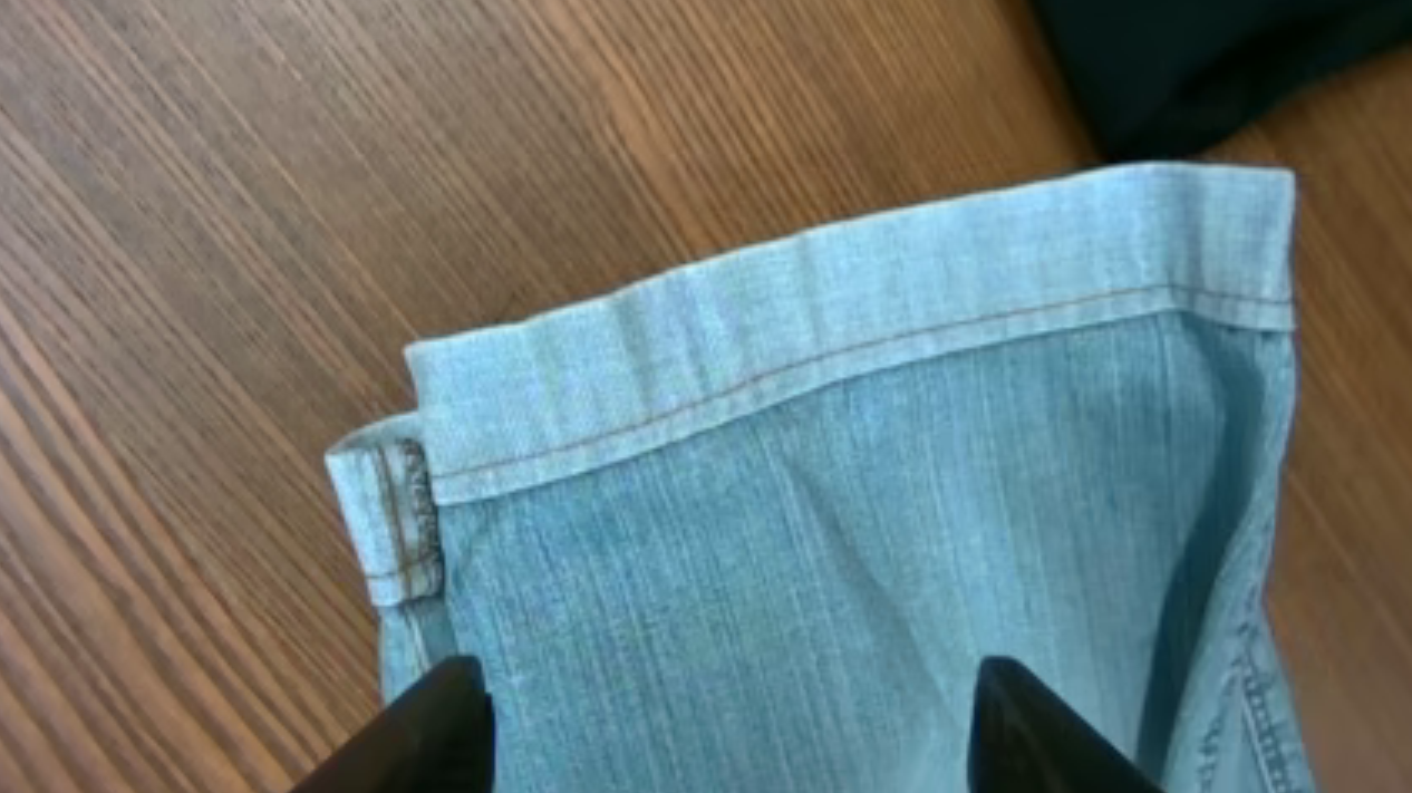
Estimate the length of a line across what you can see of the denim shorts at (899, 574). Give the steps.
True size ≈ 21.2 cm
Edges: (382, 618), (1269, 543)
Apparent size = sqrt((1269 - 382)^2 + (618 - 543)^2) = 890 px
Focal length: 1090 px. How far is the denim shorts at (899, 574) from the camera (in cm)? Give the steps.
Depth = focal length * true size / apparent size = 1090 * 21.2 / 890 = 26.0 cm
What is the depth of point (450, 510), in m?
0.236
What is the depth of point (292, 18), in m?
0.229
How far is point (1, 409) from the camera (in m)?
0.222
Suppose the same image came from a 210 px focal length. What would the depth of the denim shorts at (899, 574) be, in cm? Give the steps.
Depth = focal length * true size / apparent size = 210 * 21.2 / 890 = 5.0 cm
